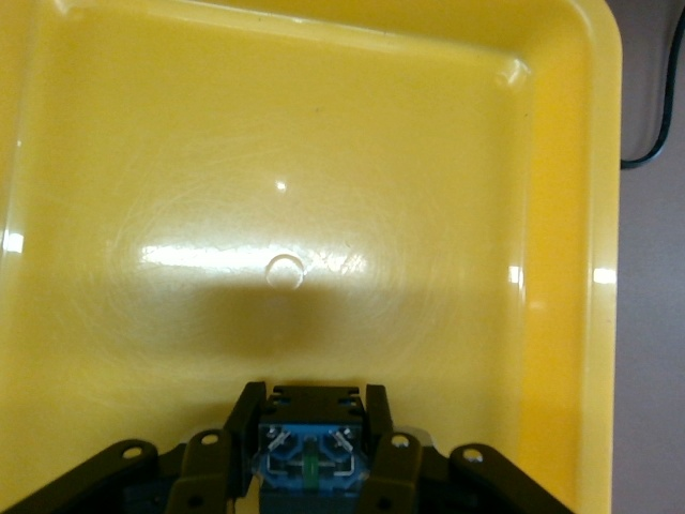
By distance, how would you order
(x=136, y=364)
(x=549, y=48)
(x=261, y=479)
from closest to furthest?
(x=261, y=479)
(x=136, y=364)
(x=549, y=48)

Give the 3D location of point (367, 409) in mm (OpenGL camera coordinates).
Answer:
(7, -50, -137)

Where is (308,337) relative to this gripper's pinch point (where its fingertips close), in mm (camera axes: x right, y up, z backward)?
(-4, 27, -10)

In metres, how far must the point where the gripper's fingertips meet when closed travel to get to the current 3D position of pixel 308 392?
0.016

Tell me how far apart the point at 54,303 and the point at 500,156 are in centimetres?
19.9

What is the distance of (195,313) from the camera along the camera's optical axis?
16.7 centimetres

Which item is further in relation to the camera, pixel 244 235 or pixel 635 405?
pixel 635 405

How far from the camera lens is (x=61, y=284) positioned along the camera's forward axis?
0.159 m

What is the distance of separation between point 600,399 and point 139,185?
0.675 feet

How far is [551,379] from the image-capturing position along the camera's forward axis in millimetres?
175

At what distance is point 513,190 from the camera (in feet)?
0.633

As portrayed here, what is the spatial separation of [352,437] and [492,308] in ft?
0.310

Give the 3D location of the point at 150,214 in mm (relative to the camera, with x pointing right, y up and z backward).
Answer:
(-79, 18, -166)

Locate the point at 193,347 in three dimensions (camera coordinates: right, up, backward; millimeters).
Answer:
(-61, -36, -166)

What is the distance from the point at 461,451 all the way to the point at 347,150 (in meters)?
0.126

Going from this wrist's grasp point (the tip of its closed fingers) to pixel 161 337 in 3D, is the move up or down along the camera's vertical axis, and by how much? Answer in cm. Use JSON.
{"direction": "up", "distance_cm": 2.8}

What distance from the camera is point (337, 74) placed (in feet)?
0.600

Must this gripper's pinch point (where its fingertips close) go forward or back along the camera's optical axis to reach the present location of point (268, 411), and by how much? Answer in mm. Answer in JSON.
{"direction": "back", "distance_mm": 26}

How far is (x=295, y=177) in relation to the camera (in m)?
0.177

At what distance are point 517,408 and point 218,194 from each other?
16.1 cm

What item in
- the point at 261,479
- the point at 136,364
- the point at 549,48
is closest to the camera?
the point at 261,479

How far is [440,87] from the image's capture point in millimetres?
191

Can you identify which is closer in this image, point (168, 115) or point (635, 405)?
point (168, 115)

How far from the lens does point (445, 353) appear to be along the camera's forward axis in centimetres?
18.3

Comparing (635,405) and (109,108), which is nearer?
(109,108)

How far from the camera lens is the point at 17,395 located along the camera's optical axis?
0.154 meters

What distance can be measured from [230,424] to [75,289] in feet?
0.284
